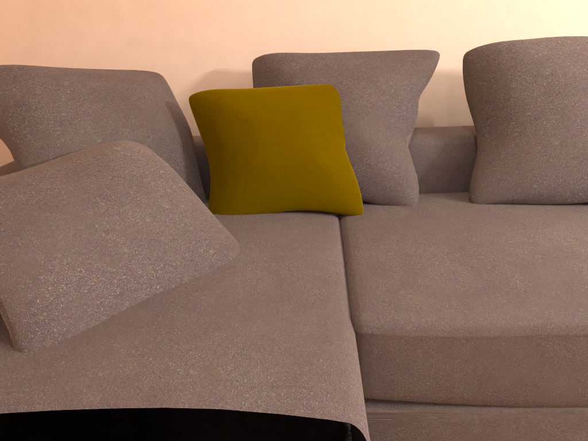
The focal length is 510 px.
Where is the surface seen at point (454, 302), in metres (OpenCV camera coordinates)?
(0.38, 0.19, 1.20)

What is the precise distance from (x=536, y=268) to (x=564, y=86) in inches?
30.8

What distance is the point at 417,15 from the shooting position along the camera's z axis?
2.26 m

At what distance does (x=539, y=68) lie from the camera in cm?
177

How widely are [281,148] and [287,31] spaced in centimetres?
82

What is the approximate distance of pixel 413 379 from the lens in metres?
1.20

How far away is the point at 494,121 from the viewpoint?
185cm

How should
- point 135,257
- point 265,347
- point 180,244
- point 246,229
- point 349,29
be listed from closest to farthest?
point 265,347 < point 135,257 < point 180,244 < point 246,229 < point 349,29

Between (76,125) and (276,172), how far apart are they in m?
0.67

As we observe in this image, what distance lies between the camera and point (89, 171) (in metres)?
1.32

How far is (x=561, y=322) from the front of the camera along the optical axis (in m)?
1.14

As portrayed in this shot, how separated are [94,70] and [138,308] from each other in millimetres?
1114

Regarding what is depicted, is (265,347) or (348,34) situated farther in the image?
(348,34)

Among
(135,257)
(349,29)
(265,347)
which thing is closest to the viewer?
(265,347)

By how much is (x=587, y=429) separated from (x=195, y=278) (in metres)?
1.03

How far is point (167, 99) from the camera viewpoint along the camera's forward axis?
203 cm

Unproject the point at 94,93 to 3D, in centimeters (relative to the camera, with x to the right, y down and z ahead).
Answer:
(-68, -43, 174)

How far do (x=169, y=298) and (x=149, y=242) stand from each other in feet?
0.50

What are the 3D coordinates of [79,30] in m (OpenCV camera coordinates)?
(-0.99, -0.87, 2.35)

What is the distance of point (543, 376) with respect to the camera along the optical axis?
1177 mm

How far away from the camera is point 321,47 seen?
2329 mm

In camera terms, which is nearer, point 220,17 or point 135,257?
point 135,257

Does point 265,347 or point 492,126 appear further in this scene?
point 492,126
